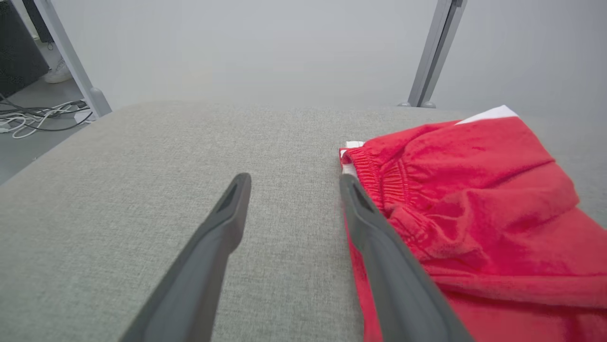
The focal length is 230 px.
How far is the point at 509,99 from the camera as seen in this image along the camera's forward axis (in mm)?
605

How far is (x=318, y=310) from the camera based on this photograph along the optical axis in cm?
13.6

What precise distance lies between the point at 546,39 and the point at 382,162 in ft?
2.165

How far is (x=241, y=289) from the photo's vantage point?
0.480ft

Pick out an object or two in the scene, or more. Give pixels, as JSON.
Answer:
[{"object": "red shorts", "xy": [473, 190]}]

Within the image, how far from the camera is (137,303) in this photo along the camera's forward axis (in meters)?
0.141

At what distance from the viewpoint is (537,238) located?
121 millimetres

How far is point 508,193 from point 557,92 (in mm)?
730

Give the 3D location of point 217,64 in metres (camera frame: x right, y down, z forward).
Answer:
(-0.229, -0.274, 0.633)

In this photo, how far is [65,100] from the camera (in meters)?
1.209

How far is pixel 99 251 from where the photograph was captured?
0.552 feet

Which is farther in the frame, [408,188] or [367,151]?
[367,151]

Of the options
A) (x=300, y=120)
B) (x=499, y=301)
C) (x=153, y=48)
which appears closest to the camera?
(x=499, y=301)

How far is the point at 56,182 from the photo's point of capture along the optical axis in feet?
0.758

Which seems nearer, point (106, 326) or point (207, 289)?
point (207, 289)

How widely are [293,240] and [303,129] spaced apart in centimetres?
15.5

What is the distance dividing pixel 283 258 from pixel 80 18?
0.853 meters

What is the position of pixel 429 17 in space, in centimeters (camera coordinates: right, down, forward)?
(28.5, -33.0, 51.0)
